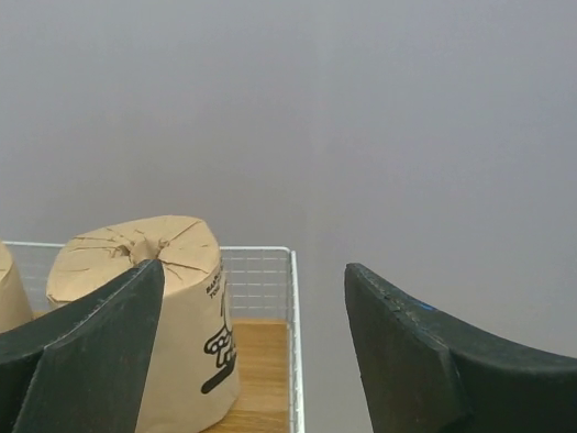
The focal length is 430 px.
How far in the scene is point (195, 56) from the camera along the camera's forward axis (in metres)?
0.370

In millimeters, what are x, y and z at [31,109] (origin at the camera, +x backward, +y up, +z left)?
(-386, 101, 241)

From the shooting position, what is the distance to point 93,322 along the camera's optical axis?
0.088 meters

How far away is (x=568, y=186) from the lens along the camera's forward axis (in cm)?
42.4

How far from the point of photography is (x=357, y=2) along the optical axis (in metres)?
0.355

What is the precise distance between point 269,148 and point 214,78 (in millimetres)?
81

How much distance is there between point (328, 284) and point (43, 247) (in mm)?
283

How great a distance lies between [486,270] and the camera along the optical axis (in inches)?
18.23

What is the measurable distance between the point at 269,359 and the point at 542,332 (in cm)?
33.9

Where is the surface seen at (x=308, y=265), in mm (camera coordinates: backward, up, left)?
(-465, -52, -21)

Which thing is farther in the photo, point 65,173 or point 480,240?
point 480,240

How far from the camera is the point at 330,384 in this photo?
1.765 ft

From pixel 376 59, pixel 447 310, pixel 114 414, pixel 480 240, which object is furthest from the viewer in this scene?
pixel 447 310

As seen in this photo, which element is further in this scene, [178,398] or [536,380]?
[178,398]

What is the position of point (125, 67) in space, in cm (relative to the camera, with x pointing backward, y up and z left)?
(-37.2, 13.2, 14.4)

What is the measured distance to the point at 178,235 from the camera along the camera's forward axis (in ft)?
0.865

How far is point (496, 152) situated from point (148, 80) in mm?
324

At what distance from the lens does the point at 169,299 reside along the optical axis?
0.707 feet

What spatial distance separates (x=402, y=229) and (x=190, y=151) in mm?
225

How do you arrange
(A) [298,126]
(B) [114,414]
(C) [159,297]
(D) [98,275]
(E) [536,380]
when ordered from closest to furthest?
1. (E) [536,380]
2. (B) [114,414]
3. (C) [159,297]
4. (D) [98,275]
5. (A) [298,126]

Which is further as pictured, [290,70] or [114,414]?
[290,70]

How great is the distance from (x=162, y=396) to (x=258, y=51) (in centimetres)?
28.1

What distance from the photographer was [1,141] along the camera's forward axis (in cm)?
39.9
